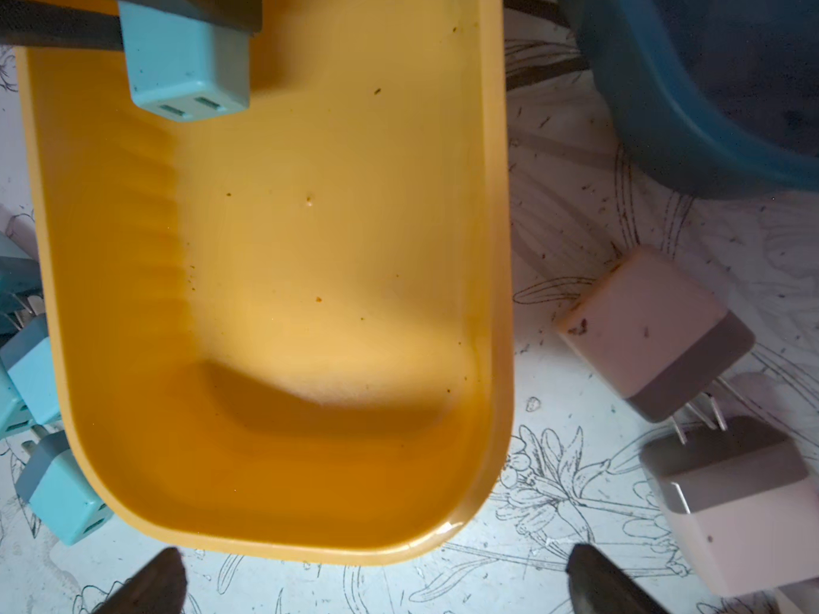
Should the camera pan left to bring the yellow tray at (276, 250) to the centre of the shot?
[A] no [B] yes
B
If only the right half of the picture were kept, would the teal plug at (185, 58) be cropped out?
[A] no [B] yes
B
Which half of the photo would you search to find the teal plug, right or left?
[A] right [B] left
B
